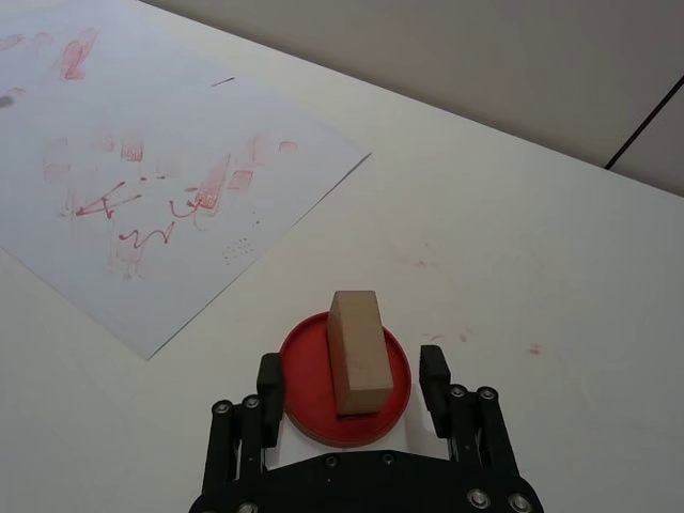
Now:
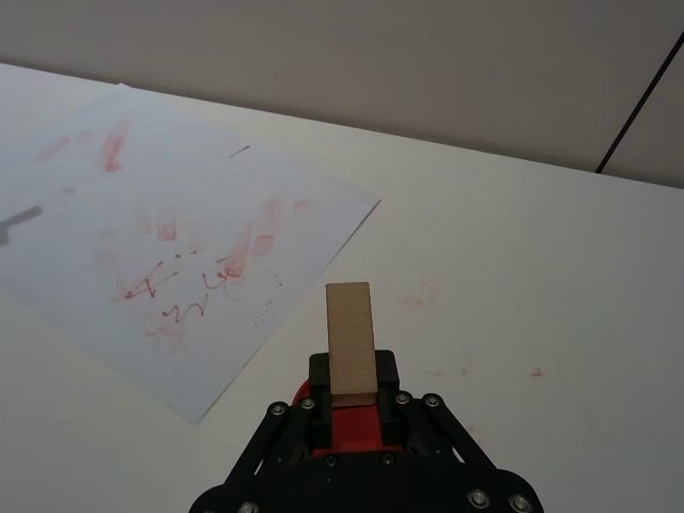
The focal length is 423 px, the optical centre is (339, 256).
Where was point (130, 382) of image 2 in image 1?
[74, 306]
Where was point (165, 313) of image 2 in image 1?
[122, 237]
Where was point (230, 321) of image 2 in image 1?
[197, 253]
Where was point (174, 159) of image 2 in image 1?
[148, 78]
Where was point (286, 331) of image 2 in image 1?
[261, 271]
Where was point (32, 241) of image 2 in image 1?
out of view
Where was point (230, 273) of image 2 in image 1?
[202, 203]
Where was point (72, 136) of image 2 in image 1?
[26, 34]
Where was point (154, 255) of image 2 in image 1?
[115, 175]
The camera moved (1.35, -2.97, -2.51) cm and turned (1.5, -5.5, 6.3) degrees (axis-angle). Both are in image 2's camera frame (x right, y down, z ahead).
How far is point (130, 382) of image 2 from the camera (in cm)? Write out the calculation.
In image 1: (74, 306)
Lens distortion: small
With the camera's turn undone = (74, 306) rotated by (-1.5, 5.5, -6.3) degrees = (134, 340)
Shift in y = 340 - 382 = -42 px
Pixels from centre = 340 - 256 = 84 px
Depth = (focal length · move down - pixels from centre · move ahead) / shift = (423 · (-2.97) - 84 · (-2.51)) / (-42) = (-1256.31 - (-210.84)) / (-42) = -1045.47 / (-42) = 24.9 cm
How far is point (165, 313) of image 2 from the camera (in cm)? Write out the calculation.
In image 1: (122, 237)
Lens distortion: small
With the camera's turn undone = (122, 237) rotated by (-1.5, 5.5, -6.3) degrees = (171, 269)
Shift in y = 269 - 313 = -44 px
Pixels from centre = 269 - 256 = 13 px
Depth = (focal length · move down - pixels from centre · move ahead) / shift = (423 · (-2.97) - 13 · (-2.51)) / (-44) = (-1256.31 - (-32.63)) / (-44) = -1223.68 / (-44) = 27.8 cm
